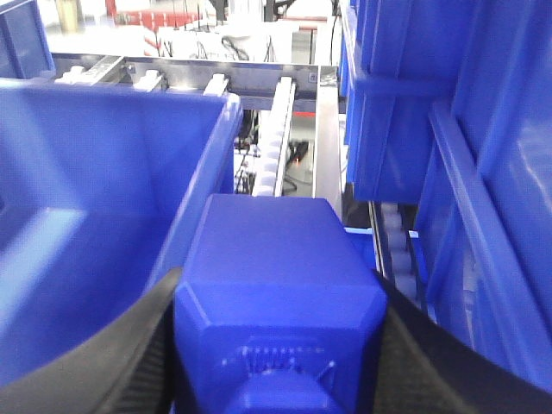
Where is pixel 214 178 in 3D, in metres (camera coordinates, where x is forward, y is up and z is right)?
(0.342, 0.012, -0.049)

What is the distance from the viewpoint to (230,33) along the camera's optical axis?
64.39 inches

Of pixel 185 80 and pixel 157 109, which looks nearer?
pixel 157 109

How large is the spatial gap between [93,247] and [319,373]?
474 mm

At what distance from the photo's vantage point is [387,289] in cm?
10.4

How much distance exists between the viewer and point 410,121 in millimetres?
494

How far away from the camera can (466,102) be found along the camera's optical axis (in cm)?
41.1

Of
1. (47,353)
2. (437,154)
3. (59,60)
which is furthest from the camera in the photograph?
(59,60)

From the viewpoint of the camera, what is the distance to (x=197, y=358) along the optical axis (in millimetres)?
88

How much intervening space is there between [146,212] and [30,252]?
0.134 m

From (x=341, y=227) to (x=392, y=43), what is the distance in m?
0.378

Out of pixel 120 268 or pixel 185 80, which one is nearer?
pixel 120 268

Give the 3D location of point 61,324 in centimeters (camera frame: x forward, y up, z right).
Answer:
(41.7, -12.6, -20.7)

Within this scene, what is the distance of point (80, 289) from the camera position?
452mm

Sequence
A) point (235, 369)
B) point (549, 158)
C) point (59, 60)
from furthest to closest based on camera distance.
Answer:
point (59, 60)
point (549, 158)
point (235, 369)

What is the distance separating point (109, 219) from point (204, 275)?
488 millimetres

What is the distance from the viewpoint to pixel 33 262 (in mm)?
481

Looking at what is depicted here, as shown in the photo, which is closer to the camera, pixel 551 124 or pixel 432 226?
pixel 551 124

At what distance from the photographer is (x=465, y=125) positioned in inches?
16.21

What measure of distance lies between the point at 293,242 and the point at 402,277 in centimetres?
40.7

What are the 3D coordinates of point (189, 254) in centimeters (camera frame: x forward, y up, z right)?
(10.5, -1.5, -2.1)

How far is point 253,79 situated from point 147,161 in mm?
505

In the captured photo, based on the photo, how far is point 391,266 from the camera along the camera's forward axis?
0.508 m
